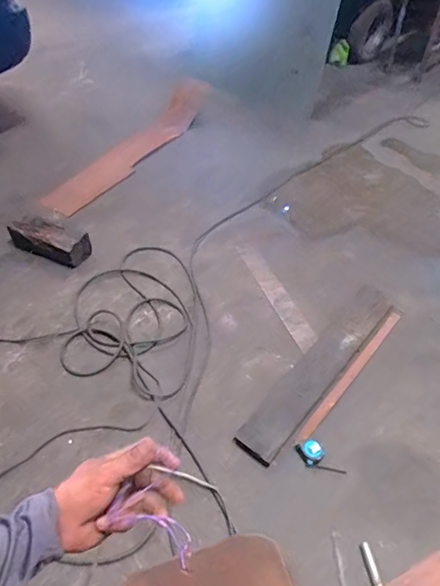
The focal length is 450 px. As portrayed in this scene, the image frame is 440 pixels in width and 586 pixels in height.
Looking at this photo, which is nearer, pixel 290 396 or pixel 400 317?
pixel 290 396

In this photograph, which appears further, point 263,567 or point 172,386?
point 172,386

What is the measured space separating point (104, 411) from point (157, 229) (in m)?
1.022

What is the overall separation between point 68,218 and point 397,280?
1.819 metres

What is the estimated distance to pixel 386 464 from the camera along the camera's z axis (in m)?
1.528

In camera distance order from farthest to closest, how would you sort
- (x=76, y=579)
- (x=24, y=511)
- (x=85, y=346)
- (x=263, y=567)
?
1. (x=85, y=346)
2. (x=76, y=579)
3. (x=24, y=511)
4. (x=263, y=567)

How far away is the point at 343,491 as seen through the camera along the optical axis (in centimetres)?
146.7

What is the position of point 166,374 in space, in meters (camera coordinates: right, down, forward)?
(-0.214, 0.324, 1.788)

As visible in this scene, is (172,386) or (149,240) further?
(149,240)

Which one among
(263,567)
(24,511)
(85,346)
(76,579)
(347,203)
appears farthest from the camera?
(347,203)

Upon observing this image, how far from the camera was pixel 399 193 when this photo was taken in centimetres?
253.2

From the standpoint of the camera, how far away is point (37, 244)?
229.4cm

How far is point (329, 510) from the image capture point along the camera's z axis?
1432 millimetres

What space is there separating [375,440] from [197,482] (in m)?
0.637

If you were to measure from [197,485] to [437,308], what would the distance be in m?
1.305

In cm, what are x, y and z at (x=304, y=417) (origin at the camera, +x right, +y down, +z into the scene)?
(31.3, 45.8, 166.5)

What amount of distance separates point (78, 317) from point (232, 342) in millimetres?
725

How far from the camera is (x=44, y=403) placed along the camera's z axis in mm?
1715

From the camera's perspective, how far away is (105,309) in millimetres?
2037

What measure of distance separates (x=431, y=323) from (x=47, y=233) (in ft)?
6.142

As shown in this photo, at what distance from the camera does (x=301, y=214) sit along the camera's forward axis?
259.0 centimetres

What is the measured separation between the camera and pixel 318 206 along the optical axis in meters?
2.637

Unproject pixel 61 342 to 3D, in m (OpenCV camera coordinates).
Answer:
(-0.676, 0.213, 1.929)
